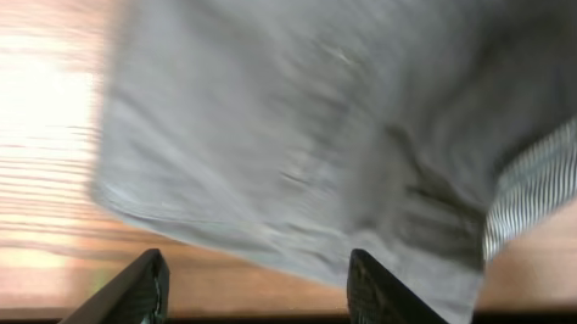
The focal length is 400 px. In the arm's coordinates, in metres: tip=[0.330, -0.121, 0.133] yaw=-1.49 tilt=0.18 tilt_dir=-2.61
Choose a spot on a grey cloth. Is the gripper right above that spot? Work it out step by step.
Grey cloth: pixel (341, 73)
Going straight down, the gripper lands at: (239, 34)
Gap right in the picture ~ 0.059 m
Gap up in the picture ~ -0.024 m
Picture right, in the arm's axes = (cos(yaw), sin(yaw)) = (cos(-1.49), sin(-1.49)) = (0.081, -0.997)
Picture up, in the arm's axes = (-sin(yaw), cos(yaw)) = (0.997, 0.081)
Move = gap right * picture right + gap up * picture up = 0.059 * (0.081, -0.997) + (-0.024) * (0.997, 0.081) = (-0.019, -0.061) m
Goal = tip + move = (0.330, -0.121) + (-0.019, -0.061) = (0.311, -0.182) m
Distance to move = sqrt((-0.019)**2 + (-0.061)**2) = 0.064 m
Lined up (within 0.02 m)? 0.064 >= 0.02, so no
